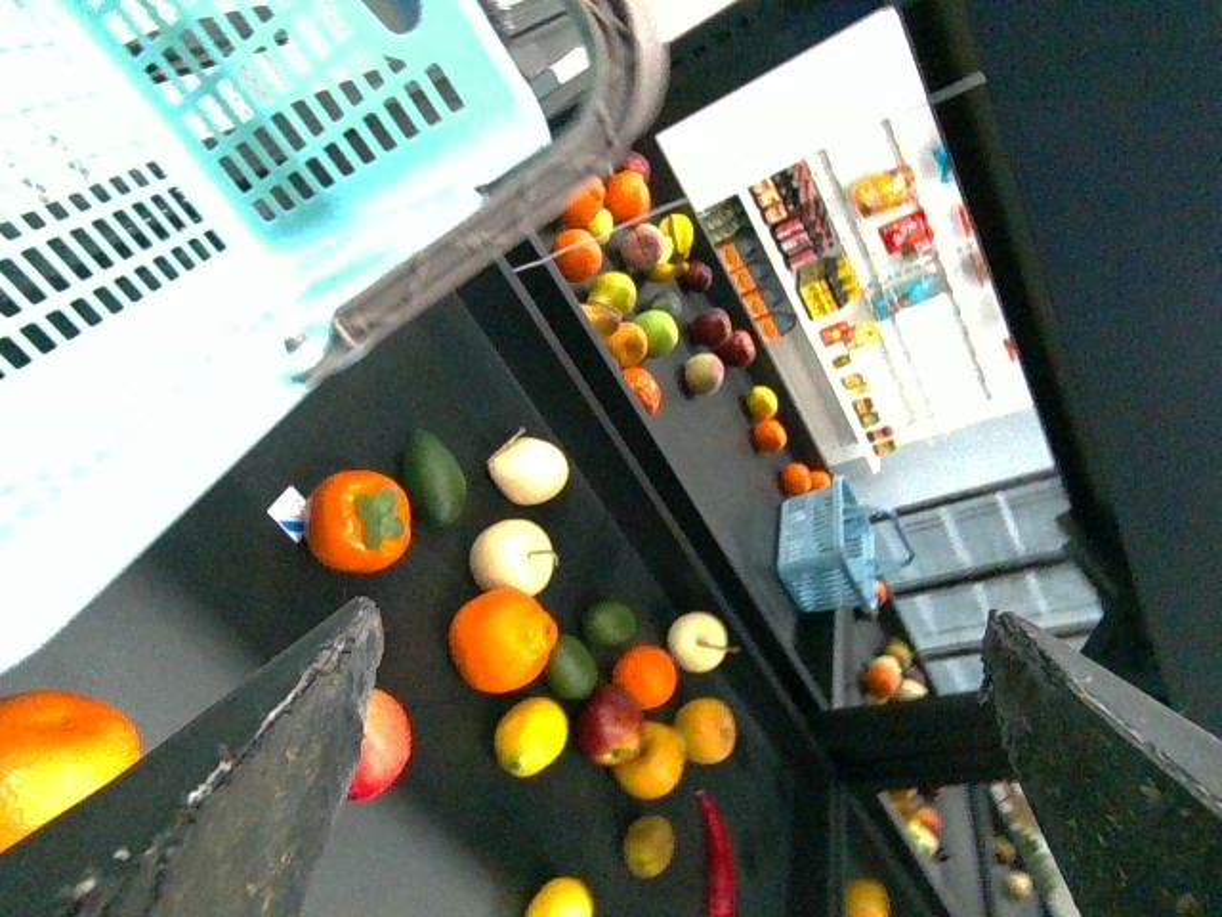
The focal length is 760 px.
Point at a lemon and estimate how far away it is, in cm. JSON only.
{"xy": [531, 734], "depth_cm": 70.9}
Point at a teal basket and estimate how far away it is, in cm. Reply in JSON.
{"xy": [829, 568], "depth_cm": 160.9}
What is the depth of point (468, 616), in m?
0.706
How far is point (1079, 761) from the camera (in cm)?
8.1
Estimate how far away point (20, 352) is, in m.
0.332
